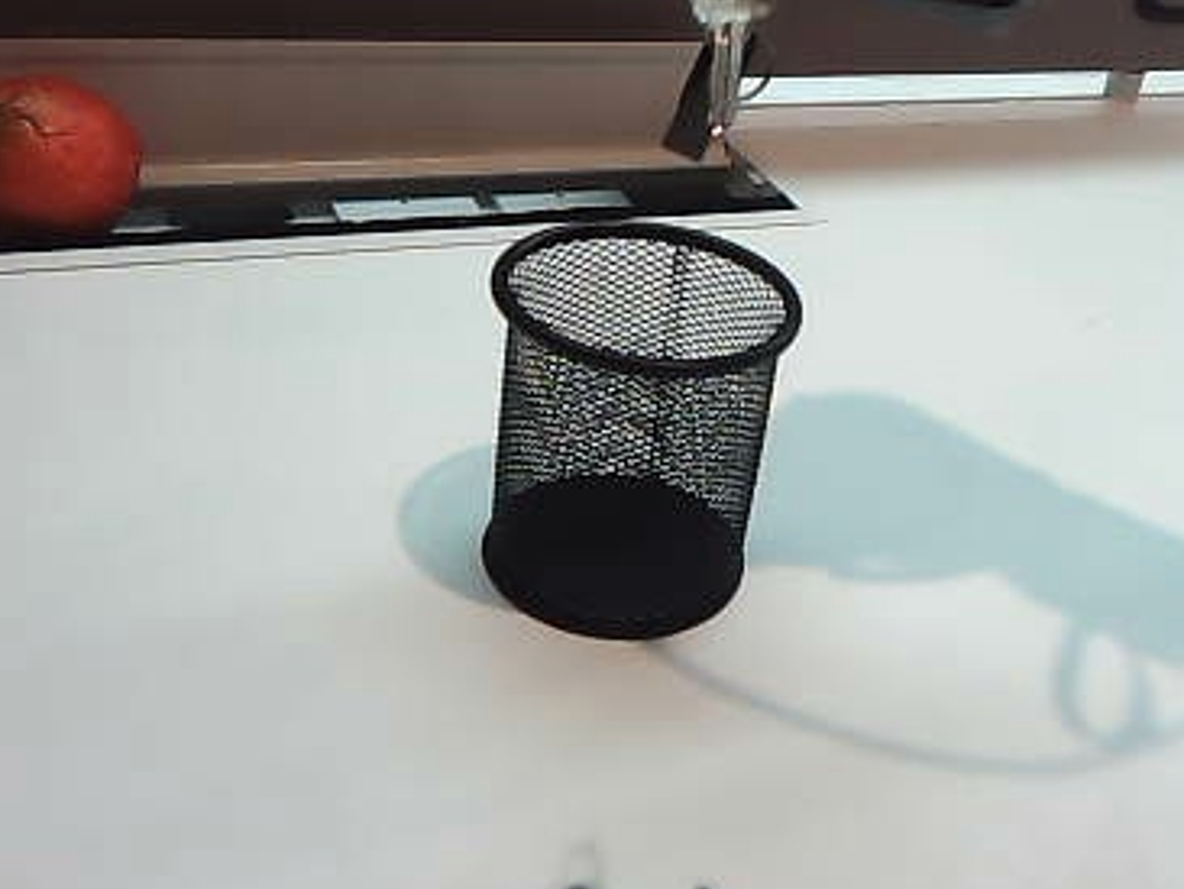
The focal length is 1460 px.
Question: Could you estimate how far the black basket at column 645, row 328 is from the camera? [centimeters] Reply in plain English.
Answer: The range from the camera to the black basket at column 645, row 328 is 46.9 cm.

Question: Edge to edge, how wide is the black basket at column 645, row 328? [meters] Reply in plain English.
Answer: To fit around the black basket at column 645, row 328, the fingers should spread 0.077 m.

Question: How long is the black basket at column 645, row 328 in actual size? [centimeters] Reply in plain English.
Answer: At its longest, the black basket at column 645, row 328 measures roughly 12.9 cm.

